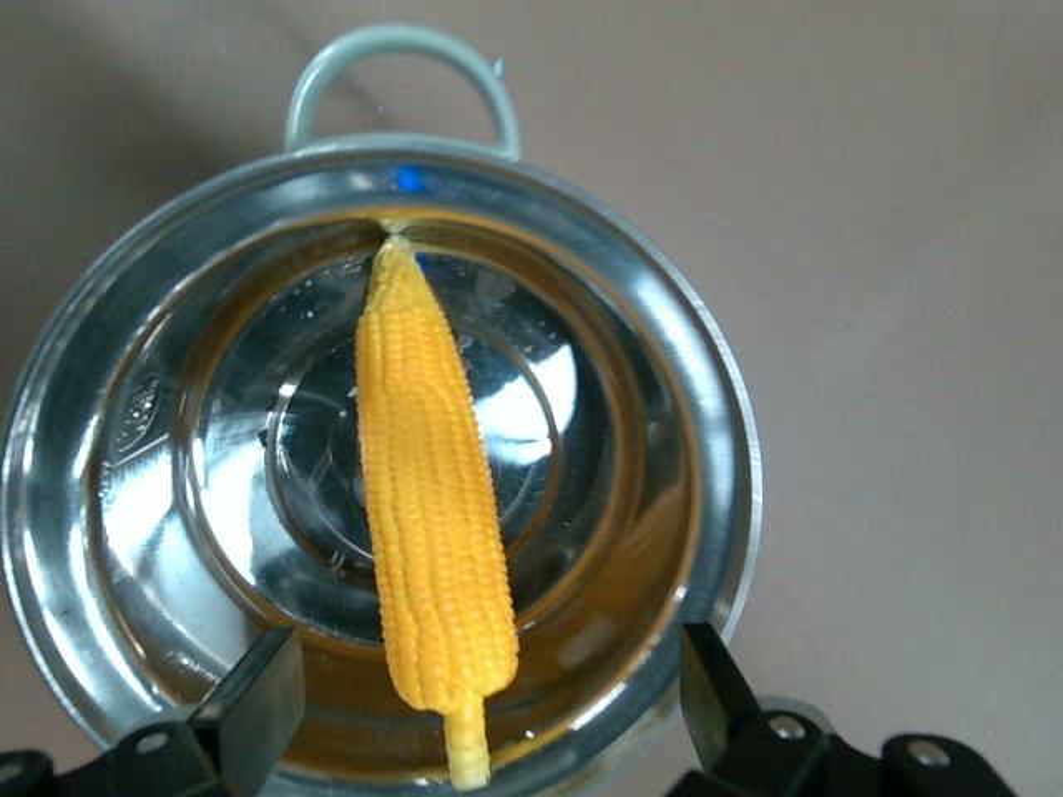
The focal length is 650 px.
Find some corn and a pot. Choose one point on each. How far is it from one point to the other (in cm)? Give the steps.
Corn: pixel (429, 493), depth ≈ 22.7 cm
Pot: pixel (186, 513), depth ≈ 26.8 cm
Gap in the image plane ≈ 11.0 cm
Depth gap = 26.8 − 22.7 = 4.1 cm
Total distance = √(gap in the image plane² + depth gap²) = √(11.0² + 4.1²) = 11.7 cm
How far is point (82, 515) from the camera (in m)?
0.213
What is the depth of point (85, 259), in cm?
30.1
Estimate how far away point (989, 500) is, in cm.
39.4
